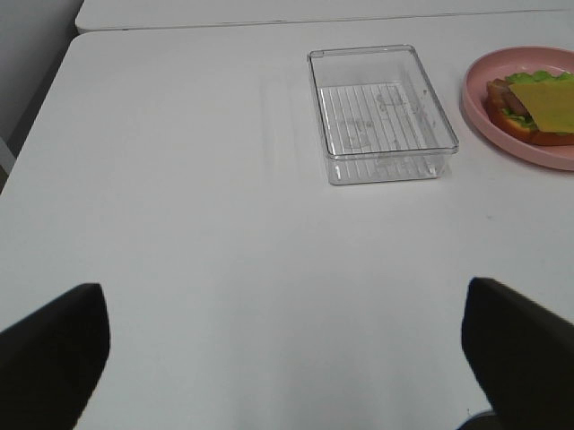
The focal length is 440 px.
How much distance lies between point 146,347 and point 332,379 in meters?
0.149

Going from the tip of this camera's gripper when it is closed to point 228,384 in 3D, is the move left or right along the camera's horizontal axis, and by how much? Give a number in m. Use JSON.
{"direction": "left", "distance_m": 0.043}

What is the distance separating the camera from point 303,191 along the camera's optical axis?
46.7 centimetres

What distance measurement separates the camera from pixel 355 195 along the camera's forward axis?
1.515 feet

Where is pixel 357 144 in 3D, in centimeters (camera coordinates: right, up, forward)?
(8.4, 5.9, 51.2)

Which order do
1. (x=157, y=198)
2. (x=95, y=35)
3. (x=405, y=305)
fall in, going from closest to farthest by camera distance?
(x=405, y=305) → (x=157, y=198) → (x=95, y=35)

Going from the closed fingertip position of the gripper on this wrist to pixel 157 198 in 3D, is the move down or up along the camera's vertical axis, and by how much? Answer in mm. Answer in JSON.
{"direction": "up", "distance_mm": 29}

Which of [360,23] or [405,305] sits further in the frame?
[360,23]

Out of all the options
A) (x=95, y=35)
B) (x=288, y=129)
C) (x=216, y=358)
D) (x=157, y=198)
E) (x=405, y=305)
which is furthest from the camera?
(x=95, y=35)

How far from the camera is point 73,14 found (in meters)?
0.726

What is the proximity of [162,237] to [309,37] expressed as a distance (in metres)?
0.396

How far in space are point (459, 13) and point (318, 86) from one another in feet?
0.970

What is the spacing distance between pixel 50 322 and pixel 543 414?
0.103 metres

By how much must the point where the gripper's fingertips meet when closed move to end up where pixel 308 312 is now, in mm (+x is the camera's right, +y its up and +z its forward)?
(19, -67, 255)

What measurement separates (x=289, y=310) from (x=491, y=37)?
528 mm

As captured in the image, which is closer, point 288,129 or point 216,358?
point 216,358

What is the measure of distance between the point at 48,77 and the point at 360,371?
0.602m

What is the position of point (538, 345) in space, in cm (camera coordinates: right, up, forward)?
(5.1, -3.0, 9.1)

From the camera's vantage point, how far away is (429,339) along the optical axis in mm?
359

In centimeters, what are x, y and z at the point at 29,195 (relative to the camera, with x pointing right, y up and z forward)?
(-26.6, 0.0, 46.5)

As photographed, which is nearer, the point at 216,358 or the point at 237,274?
the point at 216,358

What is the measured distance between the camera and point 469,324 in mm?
118

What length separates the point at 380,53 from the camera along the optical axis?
1.834 ft

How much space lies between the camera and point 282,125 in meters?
0.535

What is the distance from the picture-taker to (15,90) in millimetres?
590

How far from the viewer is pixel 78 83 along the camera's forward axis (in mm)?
592

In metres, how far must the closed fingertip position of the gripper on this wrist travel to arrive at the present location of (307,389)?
0.242
